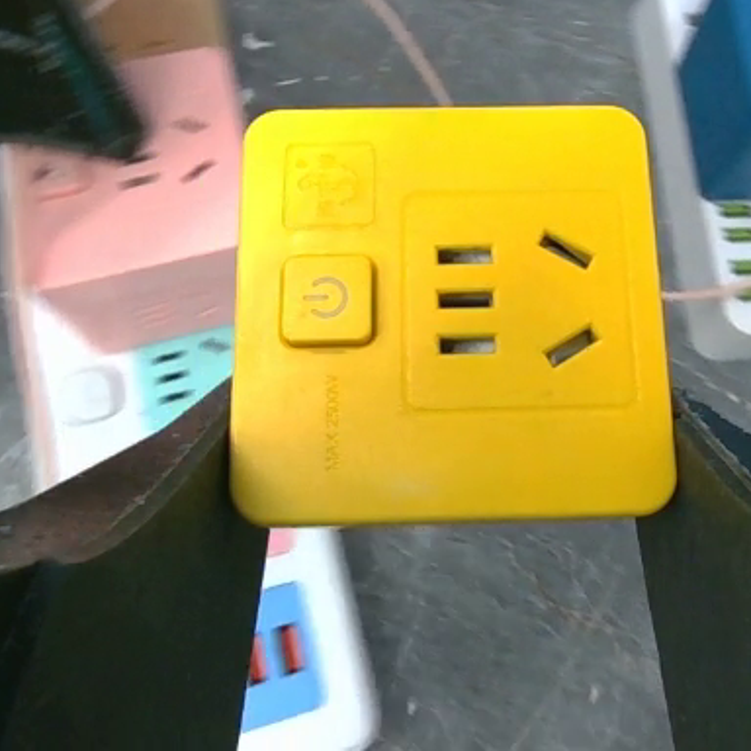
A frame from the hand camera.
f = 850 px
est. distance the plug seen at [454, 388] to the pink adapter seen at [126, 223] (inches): 5
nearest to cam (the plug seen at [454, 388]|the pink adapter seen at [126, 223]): plug
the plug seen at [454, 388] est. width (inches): 2
